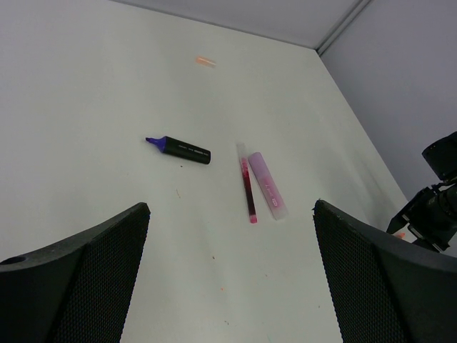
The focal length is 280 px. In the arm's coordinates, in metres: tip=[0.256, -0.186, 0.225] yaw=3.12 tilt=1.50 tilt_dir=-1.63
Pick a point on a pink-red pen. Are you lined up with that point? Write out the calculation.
Pink-red pen: at (240, 146)
Spot straight below the gripper: (137, 289)
Error right in the picture ≈ 0.129 m
Error up in the picture ≈ 0.247 m
Picture right, in the arm's axes = (cos(yaw), sin(yaw)) = (cos(3.12), sin(3.12)) = (-1.000, 0.022)
Picture up, in the arm's axes = (-sin(yaw), cos(yaw)) = (-0.022, -1.000)
Move = error right × picture right + error up × picture up = 0.129 × (-1.000, 0.022) + 0.247 × (-0.022, -1.000) = (-0.134, -0.244) m
Target = tip + move = (0.256, -0.186) + (-0.134, -0.244) = (0.122, -0.430) m
Length of the move = √((-0.134)² + (-0.244)²) = 0.278 m
Lined up (within 0.02 m)? 0.278 ≥ 0.02, so no
